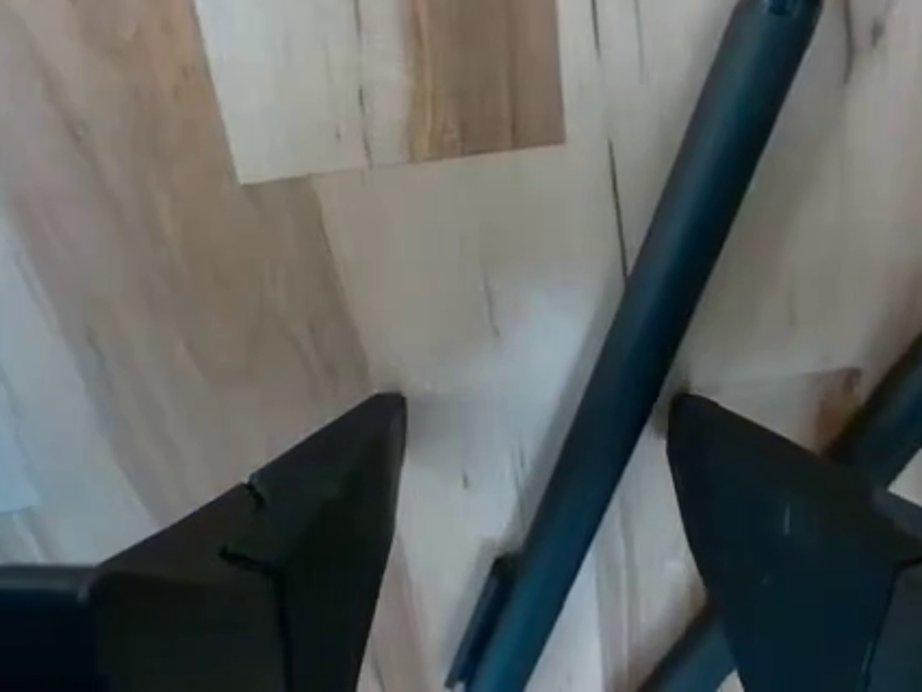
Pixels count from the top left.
The slim dark pen at column 773, row 22 — left of the gripper or not? Answer in JSON.
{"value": false}

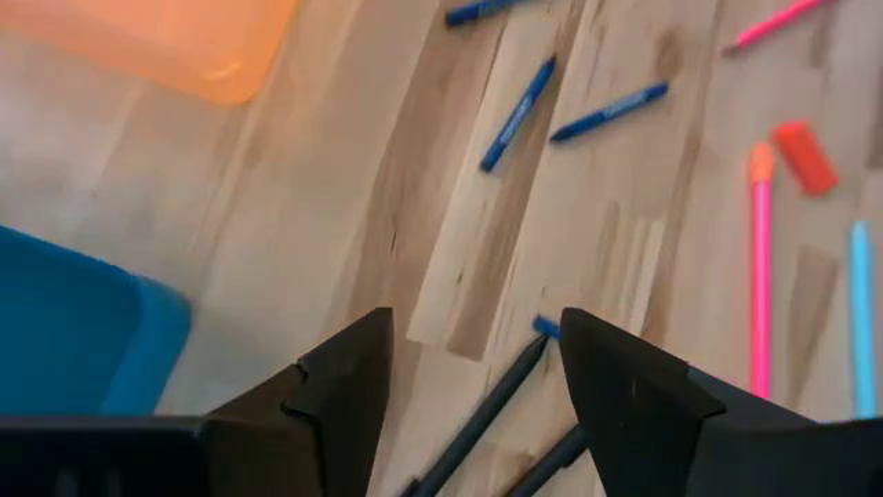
The thin blue crayon at column 860, row 239 — left of the gripper or not? Answer in JSON.
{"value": false}

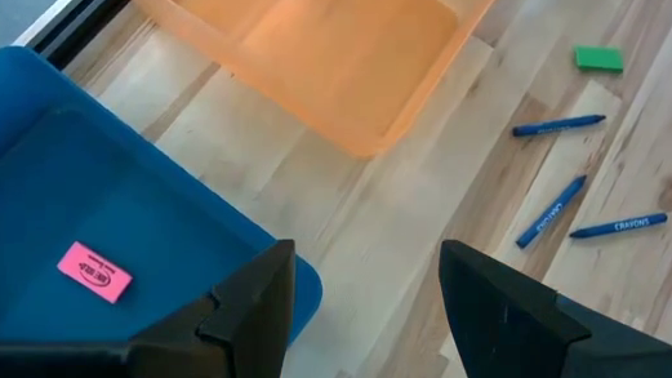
The thin blue crayon at column 641, row 222 — left of the gripper or not? Answer in JSON.
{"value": false}

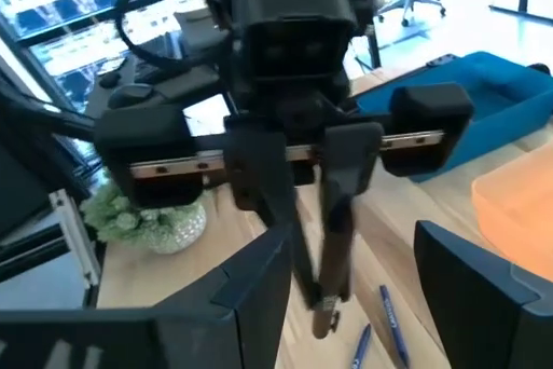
The pen at column 400, row 345 — left of the gripper or not? Answer in JSON.
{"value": false}

